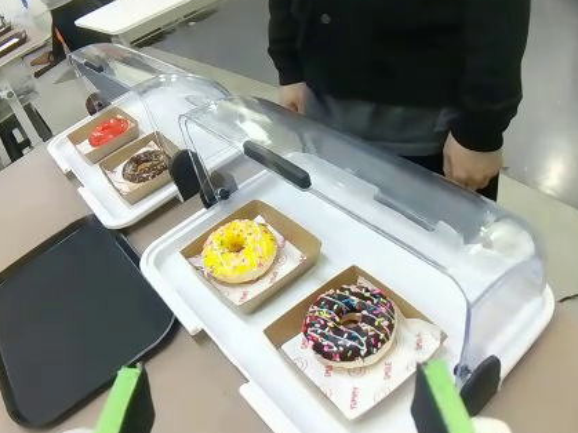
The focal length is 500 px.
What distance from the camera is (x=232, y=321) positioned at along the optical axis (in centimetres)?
56.0

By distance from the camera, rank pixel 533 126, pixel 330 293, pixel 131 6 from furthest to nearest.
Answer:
pixel 533 126, pixel 131 6, pixel 330 293

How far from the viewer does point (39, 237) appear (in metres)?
0.792

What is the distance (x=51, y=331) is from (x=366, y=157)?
0.483 meters

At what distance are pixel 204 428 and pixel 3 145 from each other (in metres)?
2.674

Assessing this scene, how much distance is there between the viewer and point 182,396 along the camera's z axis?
1.664ft

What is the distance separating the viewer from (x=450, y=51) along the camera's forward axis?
635 mm

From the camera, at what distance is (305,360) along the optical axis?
0.495 meters

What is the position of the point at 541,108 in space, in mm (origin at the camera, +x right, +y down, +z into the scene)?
(1201, -512, 2114)

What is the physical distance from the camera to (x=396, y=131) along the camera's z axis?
778 millimetres

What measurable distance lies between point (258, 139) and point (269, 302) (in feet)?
0.626

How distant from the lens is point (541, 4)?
2.969 metres

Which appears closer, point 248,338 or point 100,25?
point 248,338

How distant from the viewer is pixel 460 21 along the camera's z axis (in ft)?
1.953

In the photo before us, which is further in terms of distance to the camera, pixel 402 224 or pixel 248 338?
pixel 248 338

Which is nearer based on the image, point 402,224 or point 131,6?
point 402,224

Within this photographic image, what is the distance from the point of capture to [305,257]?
0.604 meters

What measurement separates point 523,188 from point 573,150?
1.181 ft

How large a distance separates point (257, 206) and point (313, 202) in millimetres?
80

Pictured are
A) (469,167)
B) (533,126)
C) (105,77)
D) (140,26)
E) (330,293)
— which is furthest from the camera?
(533,126)

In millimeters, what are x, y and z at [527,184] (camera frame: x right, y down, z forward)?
(930, -127, 1782)

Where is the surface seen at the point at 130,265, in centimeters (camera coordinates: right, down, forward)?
(-22.6, 7.0, 68.3)

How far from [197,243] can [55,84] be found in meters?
3.882
